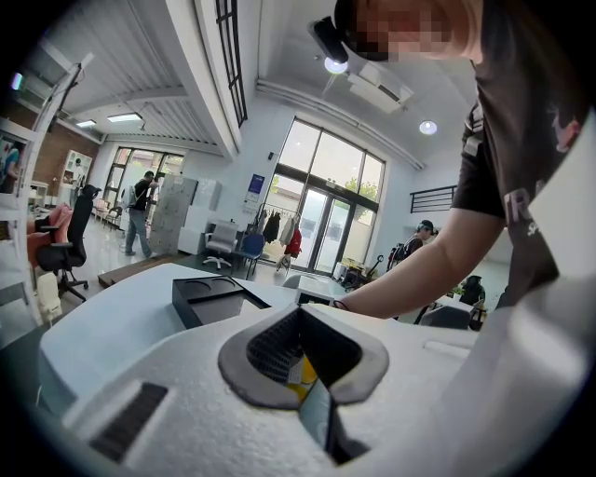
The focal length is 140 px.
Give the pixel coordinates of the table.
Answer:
[122,318]

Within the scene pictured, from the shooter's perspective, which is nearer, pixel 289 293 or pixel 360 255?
pixel 289 293

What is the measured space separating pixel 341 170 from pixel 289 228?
255.8cm

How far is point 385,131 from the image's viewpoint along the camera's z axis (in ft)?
11.898

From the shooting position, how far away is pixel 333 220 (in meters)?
4.135

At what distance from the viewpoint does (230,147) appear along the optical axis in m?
2.647

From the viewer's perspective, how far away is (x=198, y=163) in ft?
9.634

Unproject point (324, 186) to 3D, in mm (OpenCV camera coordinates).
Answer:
(772, -1440, 3943)

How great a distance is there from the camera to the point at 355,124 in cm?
347.8

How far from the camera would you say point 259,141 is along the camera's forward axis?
322.8 cm

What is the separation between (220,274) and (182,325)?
2.234m

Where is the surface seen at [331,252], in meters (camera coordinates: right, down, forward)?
(1.028, 0.516, 4.177)

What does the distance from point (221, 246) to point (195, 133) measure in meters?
2.789

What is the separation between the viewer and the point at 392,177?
162.99 inches

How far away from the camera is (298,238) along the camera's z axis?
11.109ft

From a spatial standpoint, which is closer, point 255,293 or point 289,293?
point 255,293

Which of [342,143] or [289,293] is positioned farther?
[342,143]

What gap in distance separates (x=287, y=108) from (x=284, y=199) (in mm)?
2830

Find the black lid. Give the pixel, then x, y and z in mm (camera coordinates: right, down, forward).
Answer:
(209,299), at (-251, 182, 343)
